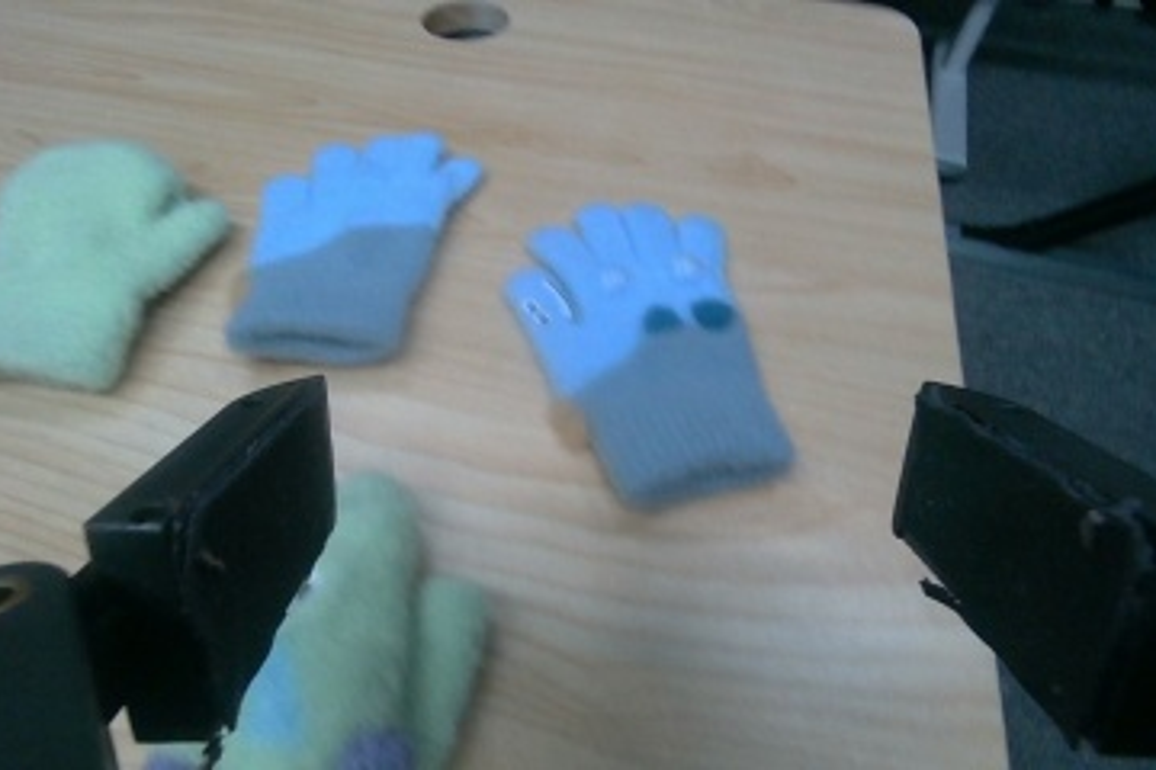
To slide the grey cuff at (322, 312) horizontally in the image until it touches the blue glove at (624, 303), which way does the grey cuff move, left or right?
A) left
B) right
B
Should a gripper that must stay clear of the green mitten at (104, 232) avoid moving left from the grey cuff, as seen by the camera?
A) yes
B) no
A
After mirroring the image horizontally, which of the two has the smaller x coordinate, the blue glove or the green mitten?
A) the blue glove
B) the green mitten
A
